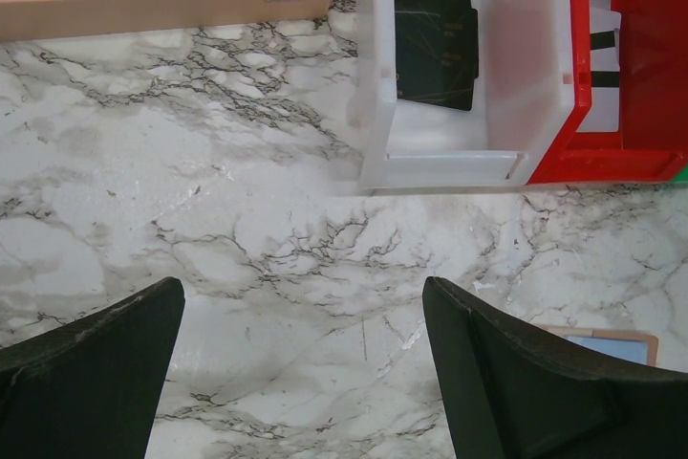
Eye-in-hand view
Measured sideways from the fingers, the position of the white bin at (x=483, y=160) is 11.0cm to the right.
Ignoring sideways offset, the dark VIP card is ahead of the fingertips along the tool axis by 23.5cm.
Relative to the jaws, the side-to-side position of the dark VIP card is 9.1cm to the right.
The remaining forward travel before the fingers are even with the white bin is 12.6cm.
